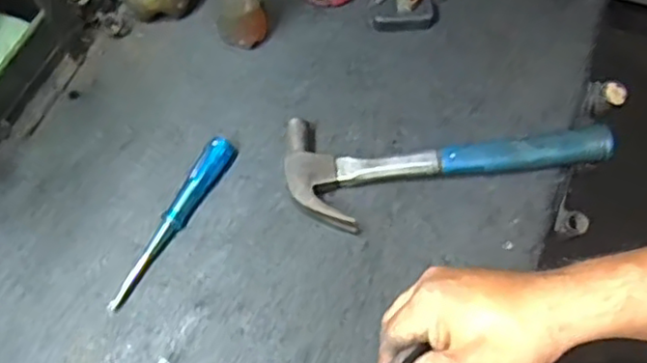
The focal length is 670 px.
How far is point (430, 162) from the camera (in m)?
0.680
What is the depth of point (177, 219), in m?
0.669
